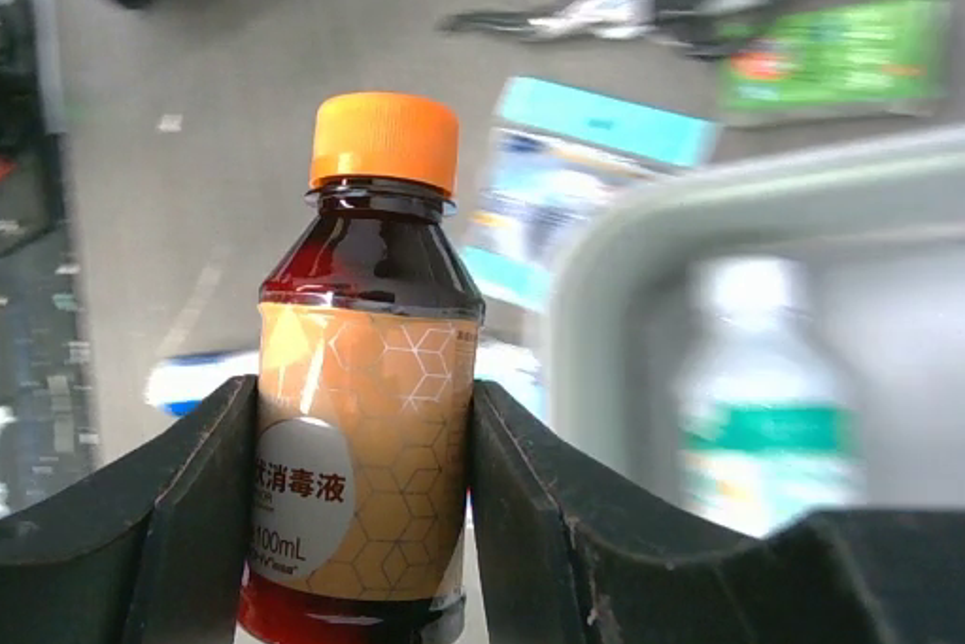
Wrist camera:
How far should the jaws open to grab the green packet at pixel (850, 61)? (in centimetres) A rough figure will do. 4 cm.
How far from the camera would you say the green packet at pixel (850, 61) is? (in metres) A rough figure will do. 0.24 m.
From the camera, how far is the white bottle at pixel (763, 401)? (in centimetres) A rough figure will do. 22 cm.
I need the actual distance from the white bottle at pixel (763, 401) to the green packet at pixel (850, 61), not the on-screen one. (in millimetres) 118 mm.
